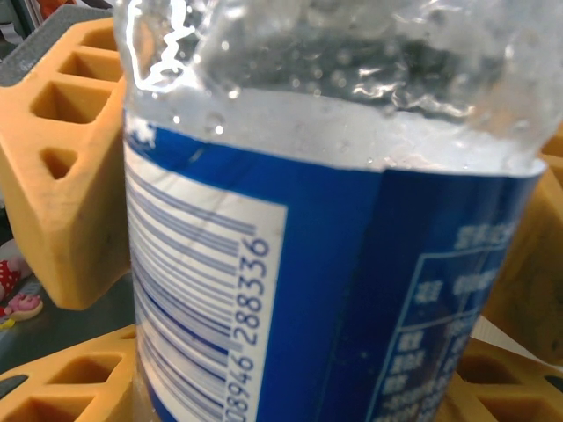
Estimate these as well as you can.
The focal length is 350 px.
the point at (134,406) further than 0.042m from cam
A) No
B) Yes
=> B)
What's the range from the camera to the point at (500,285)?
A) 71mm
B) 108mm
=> A)
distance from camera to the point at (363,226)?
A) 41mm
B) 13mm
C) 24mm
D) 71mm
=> A)
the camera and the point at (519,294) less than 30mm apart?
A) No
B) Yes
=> A)
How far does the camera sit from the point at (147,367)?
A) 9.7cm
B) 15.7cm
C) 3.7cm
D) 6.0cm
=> D)
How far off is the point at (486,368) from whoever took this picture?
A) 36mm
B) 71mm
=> B)
